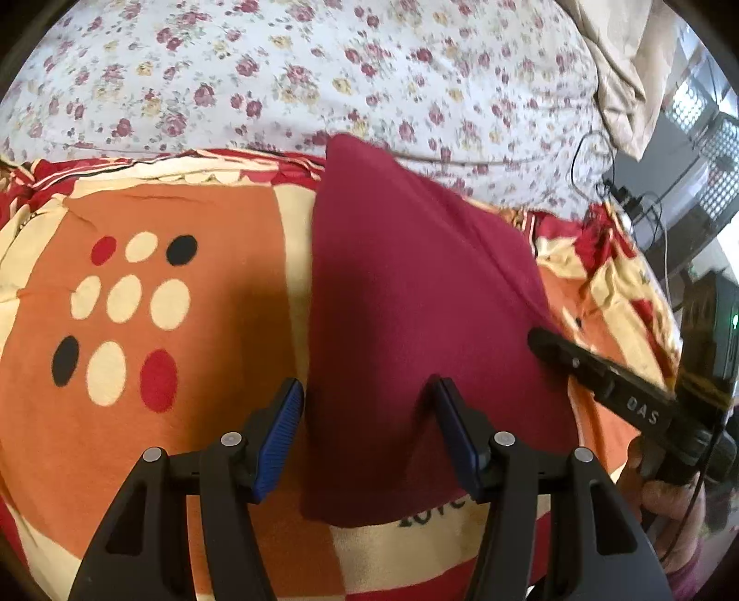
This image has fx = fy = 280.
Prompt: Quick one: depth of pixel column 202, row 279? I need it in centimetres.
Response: Roughly 16.5cm.

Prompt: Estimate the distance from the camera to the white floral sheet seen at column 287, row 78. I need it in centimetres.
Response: Roughly 23.9cm.

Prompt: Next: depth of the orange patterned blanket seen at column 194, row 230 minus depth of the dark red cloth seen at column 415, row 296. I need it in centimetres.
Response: Roughly 4.9cm.

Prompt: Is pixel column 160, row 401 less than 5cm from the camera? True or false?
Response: False.

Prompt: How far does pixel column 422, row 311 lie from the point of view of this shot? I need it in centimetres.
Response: Roughly 13.8cm.

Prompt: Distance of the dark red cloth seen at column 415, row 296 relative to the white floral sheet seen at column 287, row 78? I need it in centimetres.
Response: Roughly 30.5cm.

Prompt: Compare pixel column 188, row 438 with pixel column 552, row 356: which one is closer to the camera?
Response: Pixel column 188, row 438.

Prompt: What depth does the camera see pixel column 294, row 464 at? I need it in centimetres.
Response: Roughly 12.2cm.

